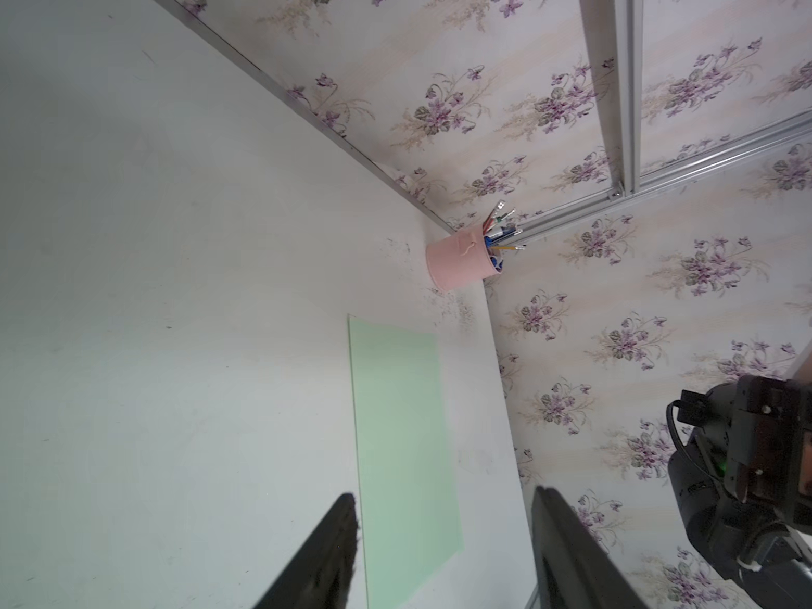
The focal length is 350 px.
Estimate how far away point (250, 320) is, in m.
0.30
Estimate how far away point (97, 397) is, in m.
0.21
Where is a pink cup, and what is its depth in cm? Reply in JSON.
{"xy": [459, 263], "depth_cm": 61.6}
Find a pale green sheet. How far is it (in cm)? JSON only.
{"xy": [410, 521], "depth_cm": 42.5}
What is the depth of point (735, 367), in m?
0.70
